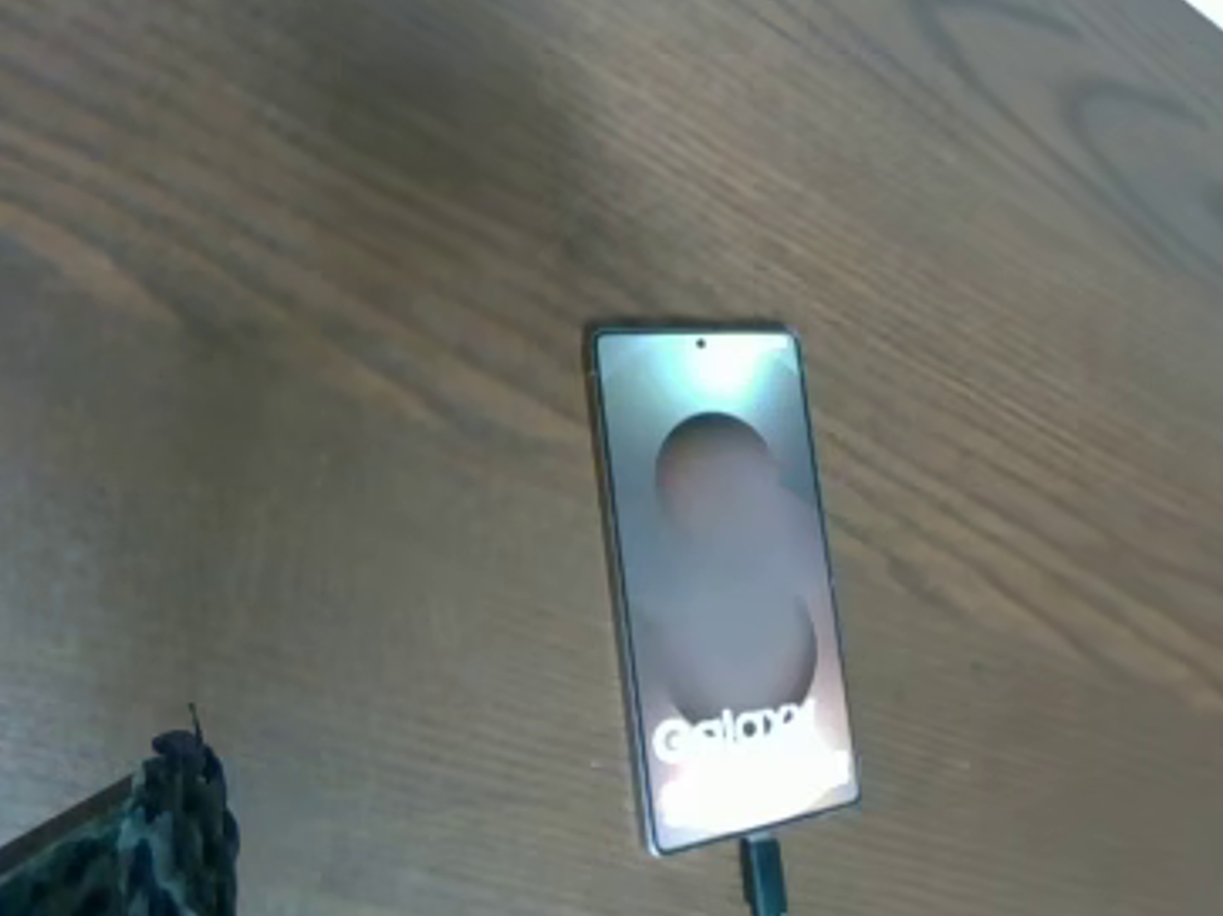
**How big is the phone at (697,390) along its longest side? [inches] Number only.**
6.4

